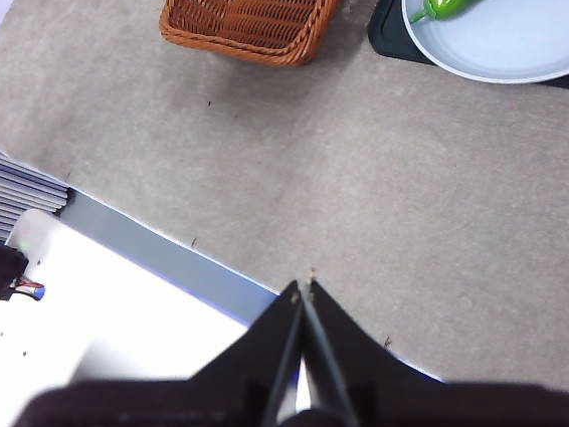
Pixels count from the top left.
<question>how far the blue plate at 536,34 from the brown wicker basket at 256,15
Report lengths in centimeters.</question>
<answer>The brown wicker basket at 256,15 lies at a distance from the blue plate at 536,34 of about 28.1 cm.</answer>
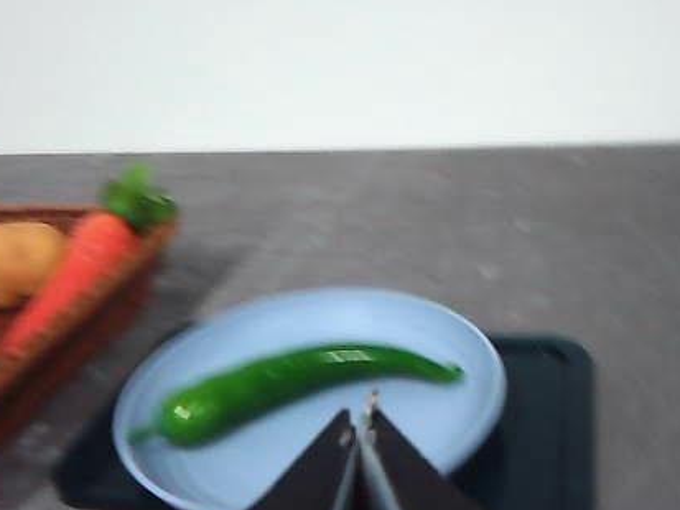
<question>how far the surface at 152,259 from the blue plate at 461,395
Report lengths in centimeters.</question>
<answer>The blue plate at 461,395 lies at a distance from the surface at 152,259 of about 23.8 cm.</answer>
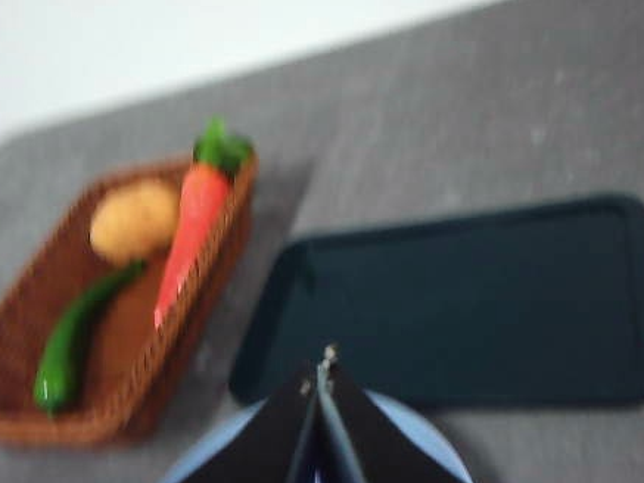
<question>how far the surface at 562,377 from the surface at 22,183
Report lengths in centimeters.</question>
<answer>The surface at 22,183 lies at a distance from the surface at 562,377 of about 73.8 cm.</answer>
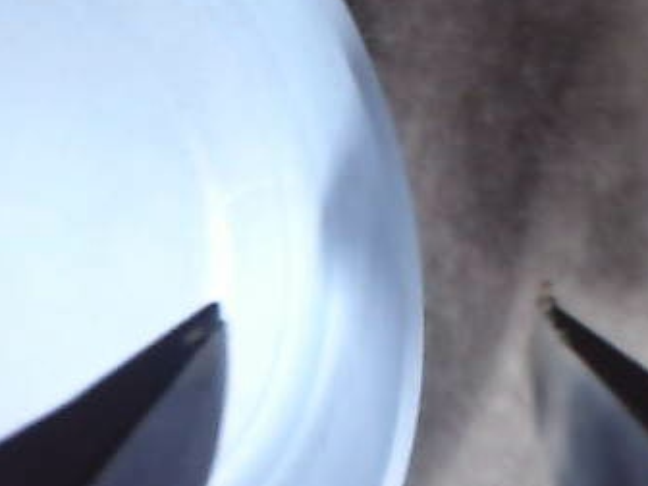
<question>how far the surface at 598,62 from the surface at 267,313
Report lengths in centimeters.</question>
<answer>The surface at 267,313 lies at a distance from the surface at 598,62 of about 7.4 cm.</answer>
